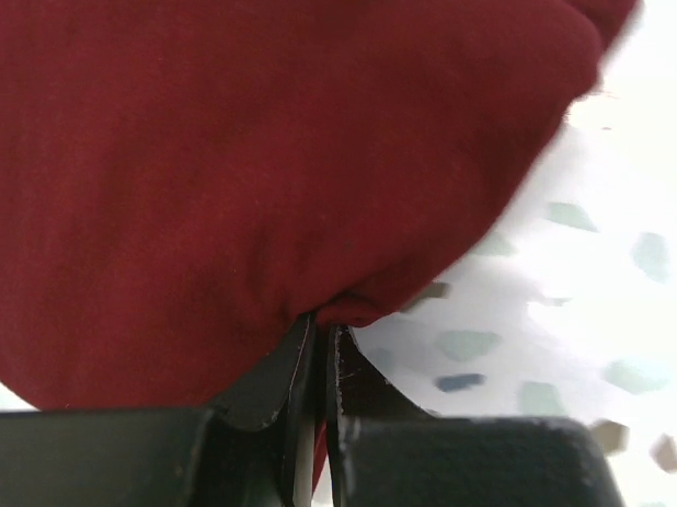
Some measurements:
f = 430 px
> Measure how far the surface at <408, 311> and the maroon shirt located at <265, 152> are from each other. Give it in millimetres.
Going straight from the surface at <408, 311> to the maroon shirt located at <265, 152> covers 70mm.
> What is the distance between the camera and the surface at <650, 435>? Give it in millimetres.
In camera coordinates, the surface at <650, 435> has a depth of 127mm.
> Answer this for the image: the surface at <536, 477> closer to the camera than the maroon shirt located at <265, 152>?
yes
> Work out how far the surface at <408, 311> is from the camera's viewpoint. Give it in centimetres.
Along the camera's viewing axis, the surface at <408, 311> is 14.3cm out.
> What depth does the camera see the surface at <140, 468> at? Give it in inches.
Measured from the camera, the surface at <140, 468> is 1.2in away.
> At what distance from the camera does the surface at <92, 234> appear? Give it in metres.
The surface at <92, 234> appears at a camera distance of 0.164m.
